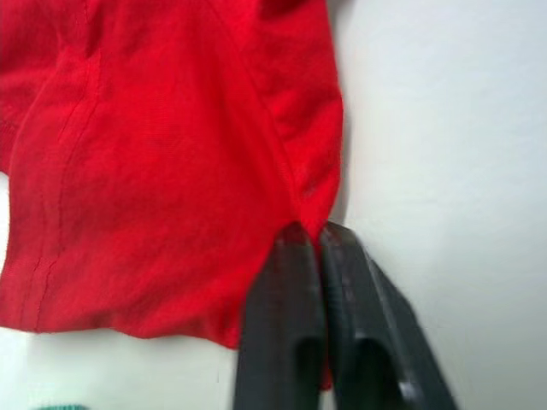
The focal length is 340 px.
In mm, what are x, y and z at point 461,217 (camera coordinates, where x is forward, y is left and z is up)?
(86, -48, -3)

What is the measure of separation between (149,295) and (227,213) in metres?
0.037

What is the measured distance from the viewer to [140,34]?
0.398ft

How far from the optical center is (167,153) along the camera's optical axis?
0.113 metres

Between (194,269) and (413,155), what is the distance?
73mm

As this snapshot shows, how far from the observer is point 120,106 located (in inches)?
4.83

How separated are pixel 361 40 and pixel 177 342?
0.109m

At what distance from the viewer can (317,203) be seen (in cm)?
9.1

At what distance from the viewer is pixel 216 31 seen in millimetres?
109

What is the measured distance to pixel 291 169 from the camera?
0.317ft

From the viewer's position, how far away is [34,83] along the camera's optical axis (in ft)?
0.440

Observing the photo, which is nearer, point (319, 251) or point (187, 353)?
point (319, 251)

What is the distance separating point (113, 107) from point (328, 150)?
83 mm

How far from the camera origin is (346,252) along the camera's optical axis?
0.238 feet

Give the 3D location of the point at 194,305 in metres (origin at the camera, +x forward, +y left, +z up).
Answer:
(0.104, 0.024, -0.031)

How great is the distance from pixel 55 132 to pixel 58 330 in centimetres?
7.4

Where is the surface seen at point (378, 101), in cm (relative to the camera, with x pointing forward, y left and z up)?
(9.6, -3.0, 3.0)

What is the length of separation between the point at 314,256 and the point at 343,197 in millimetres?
28

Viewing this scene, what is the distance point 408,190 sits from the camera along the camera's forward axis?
9.2 cm

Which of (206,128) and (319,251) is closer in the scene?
(319,251)

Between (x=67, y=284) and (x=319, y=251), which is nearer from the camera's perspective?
(x=319, y=251)
